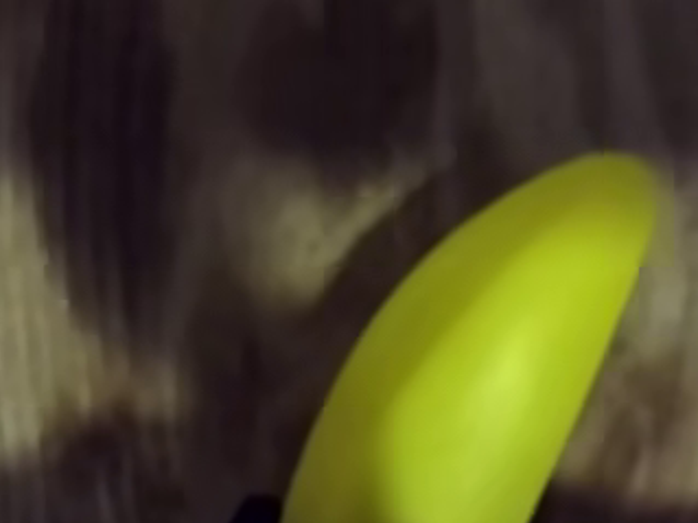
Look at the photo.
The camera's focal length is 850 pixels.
Measure pixel column 33, row 397 to pixel column 482, row 141, straight line. Use centimetres.

approx. 8.8 centimetres

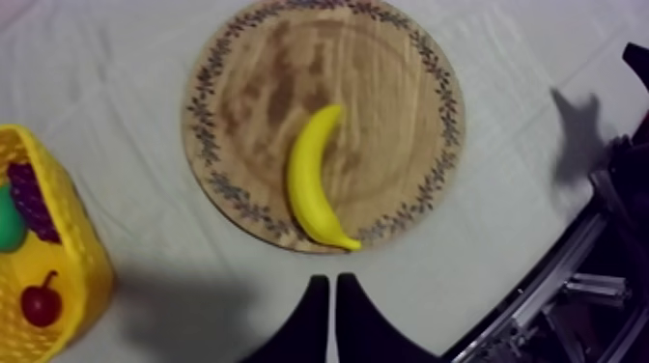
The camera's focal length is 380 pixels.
Measure pixel column 239, row 296 to pixel column 181, row 132, straight line. Use centimetres.

approx. 19.3 centimetres

